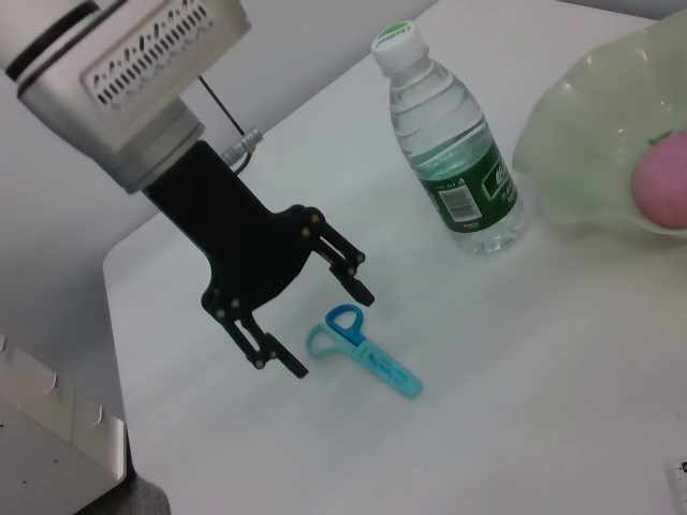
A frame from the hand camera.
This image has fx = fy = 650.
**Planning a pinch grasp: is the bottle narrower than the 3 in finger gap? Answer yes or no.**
yes

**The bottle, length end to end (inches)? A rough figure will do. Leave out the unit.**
7

